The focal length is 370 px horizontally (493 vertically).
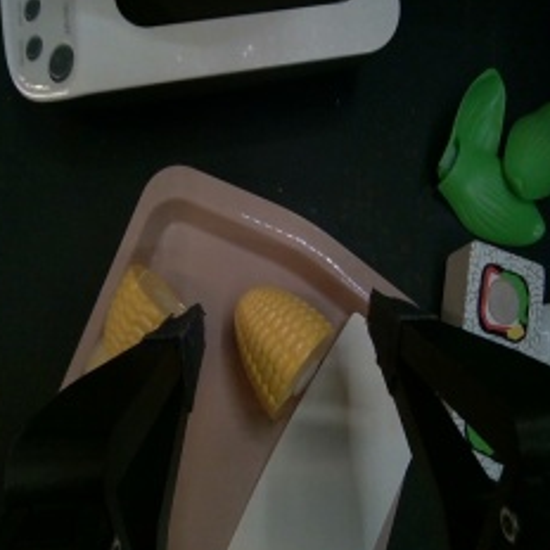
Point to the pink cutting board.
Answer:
(205,219)

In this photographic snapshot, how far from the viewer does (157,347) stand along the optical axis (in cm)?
10.6

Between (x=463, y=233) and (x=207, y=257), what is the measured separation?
129 mm

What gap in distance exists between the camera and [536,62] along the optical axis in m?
0.21

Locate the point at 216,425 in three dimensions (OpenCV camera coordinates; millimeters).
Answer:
(-25, 49, 162)

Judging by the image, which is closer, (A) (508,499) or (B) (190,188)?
(A) (508,499)

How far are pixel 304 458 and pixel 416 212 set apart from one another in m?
0.11

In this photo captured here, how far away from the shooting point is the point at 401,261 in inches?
7.27

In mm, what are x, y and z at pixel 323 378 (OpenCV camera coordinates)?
(22, 35, 169)

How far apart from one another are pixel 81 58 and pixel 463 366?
0.507 ft

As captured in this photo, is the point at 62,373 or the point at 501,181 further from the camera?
the point at 501,181

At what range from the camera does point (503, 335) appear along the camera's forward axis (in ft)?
0.54

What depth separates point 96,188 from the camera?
173 mm

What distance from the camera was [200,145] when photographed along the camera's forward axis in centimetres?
18.2

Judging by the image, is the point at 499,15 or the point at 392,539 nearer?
the point at 392,539

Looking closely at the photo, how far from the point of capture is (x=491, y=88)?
0.19 metres

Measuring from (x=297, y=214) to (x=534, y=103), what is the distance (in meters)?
0.15

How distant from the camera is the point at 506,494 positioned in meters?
0.08
